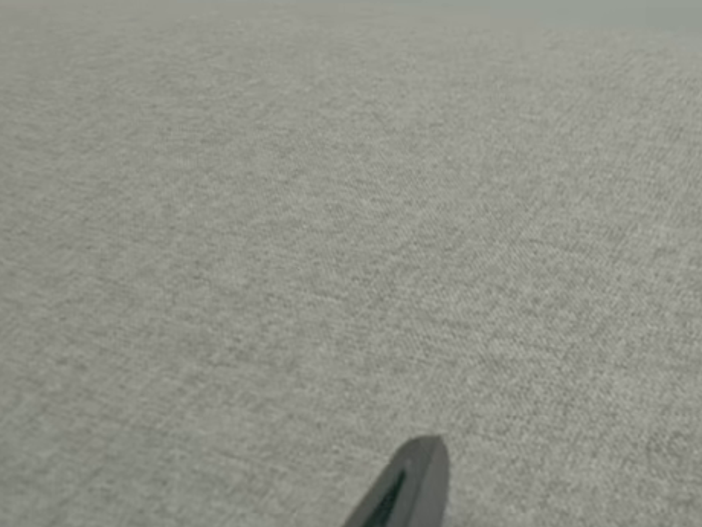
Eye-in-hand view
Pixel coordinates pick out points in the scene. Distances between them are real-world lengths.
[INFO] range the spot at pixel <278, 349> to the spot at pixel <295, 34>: 19 centimetres
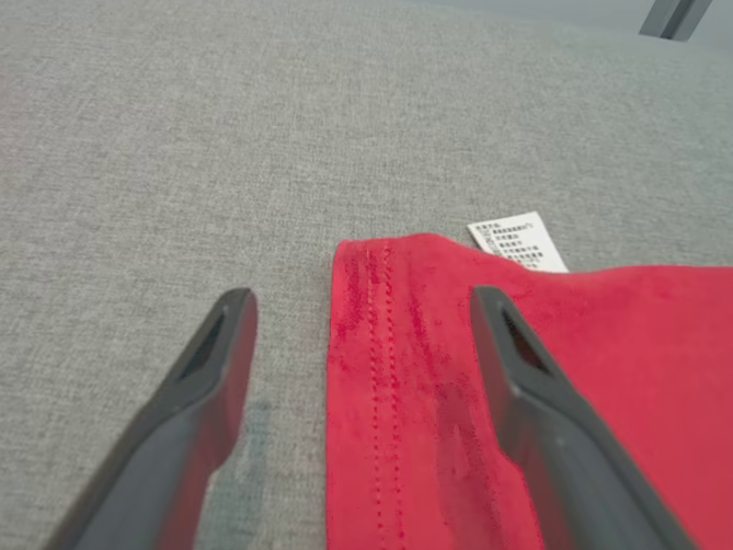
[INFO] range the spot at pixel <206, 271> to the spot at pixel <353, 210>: 5 centimetres
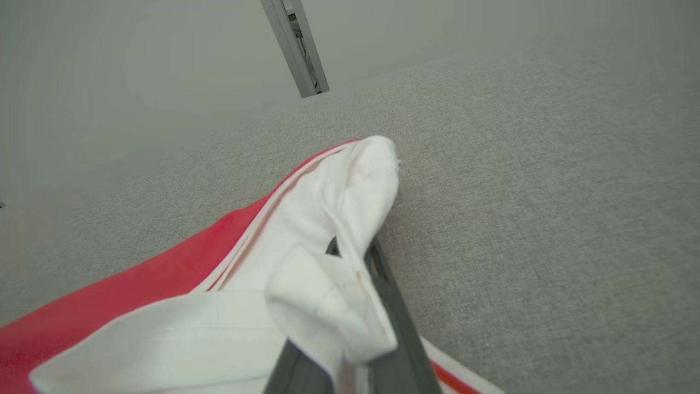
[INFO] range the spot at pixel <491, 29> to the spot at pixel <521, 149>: 51 centimetres
